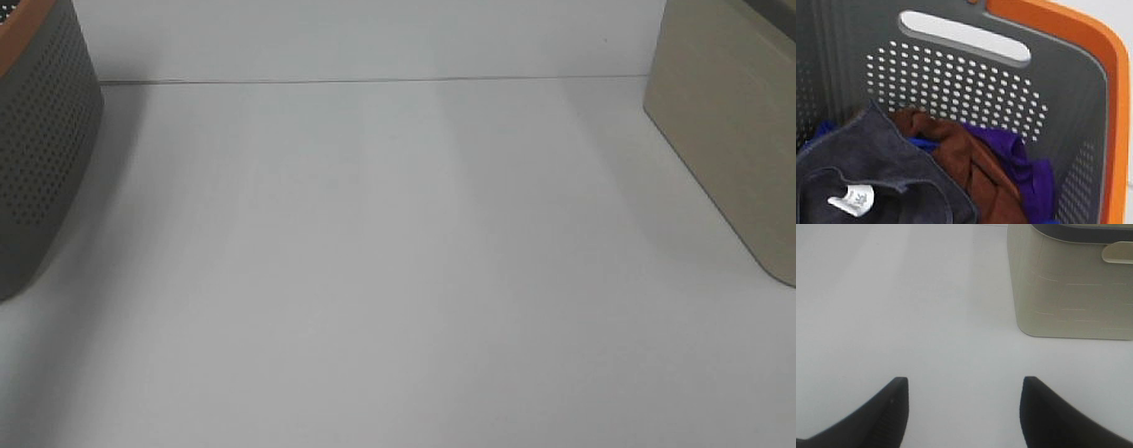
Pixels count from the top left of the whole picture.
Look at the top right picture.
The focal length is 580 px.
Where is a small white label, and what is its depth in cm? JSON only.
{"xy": [850, 202], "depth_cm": 43.0}
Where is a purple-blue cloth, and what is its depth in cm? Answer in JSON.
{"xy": [1032, 182], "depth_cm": 55.7}
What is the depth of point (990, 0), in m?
0.469
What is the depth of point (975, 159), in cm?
51.5
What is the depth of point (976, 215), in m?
0.477
